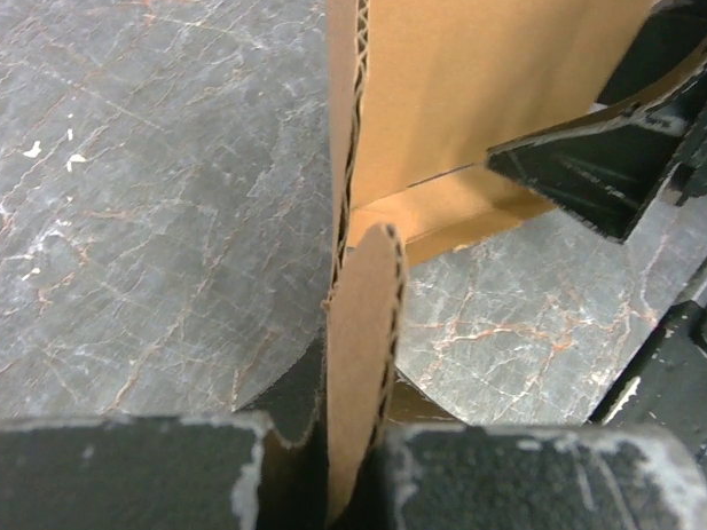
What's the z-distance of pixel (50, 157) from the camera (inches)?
11.5 in
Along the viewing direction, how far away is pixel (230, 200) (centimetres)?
30.7 cm
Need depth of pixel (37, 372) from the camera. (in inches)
10.1 in
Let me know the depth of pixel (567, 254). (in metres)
0.342 m
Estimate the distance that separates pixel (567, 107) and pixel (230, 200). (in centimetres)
21.6 cm
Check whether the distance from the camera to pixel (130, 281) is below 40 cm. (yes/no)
yes
